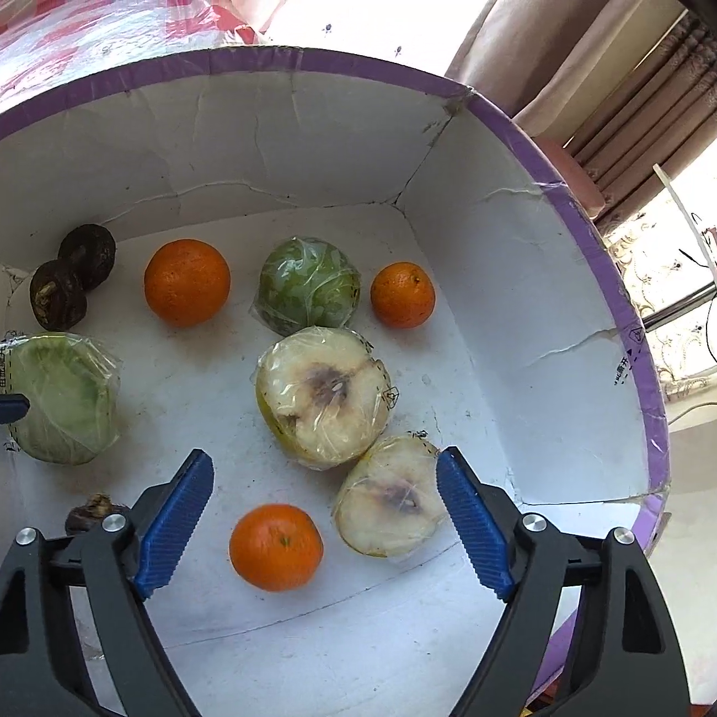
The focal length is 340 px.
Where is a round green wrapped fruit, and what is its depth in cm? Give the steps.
Pixel: (307, 284)
Opposite edges: (259, 277), (359, 302)
Size in the image = √((359 − 259)² + (302 − 277)²) = 103 px
True size ≈ 5.4 cm
Depth = focal length × true size ÷ size in the image = 340 × 5.4 ÷ 103 = 17.8 cm
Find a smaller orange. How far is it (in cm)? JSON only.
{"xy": [402, 294], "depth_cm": 18.0}
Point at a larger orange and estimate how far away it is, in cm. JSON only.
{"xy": [187, 283], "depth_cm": 14.5}
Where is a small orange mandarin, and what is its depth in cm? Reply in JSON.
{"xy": [276, 547], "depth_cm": 12.2}
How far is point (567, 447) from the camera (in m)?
0.154
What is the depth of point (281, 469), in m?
0.166
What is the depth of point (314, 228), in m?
0.213
